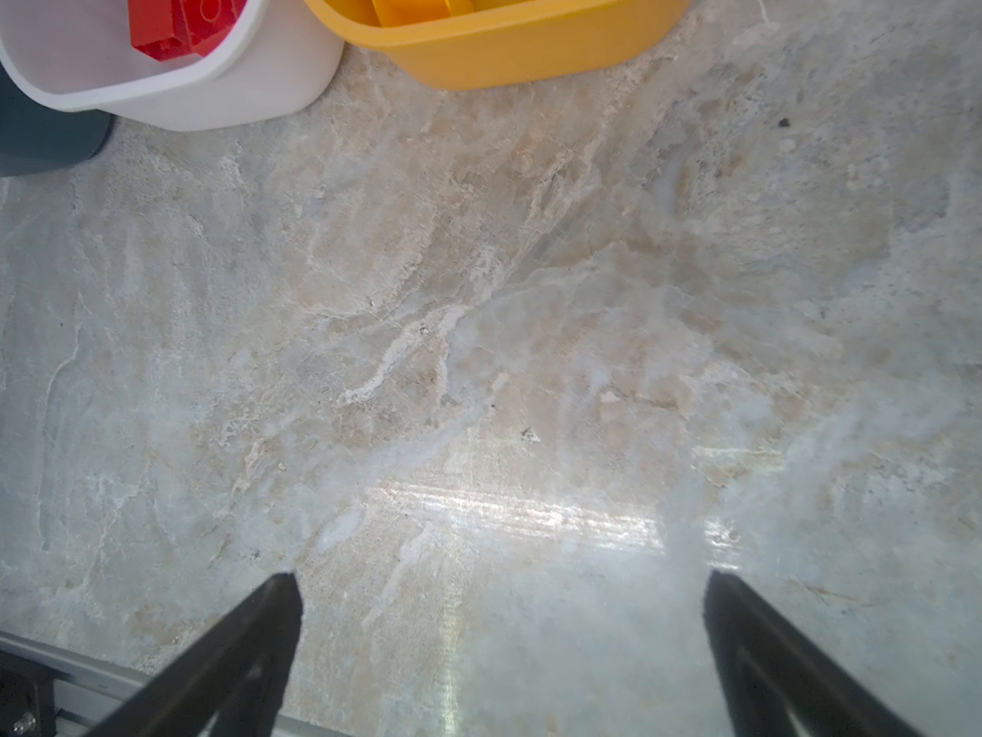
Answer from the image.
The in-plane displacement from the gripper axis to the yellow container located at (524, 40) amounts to 0.9 cm right and 11.1 cm up.
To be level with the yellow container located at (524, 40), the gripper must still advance 12.1 cm.
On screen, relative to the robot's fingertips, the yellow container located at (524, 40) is higher.
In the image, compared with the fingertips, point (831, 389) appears higher.
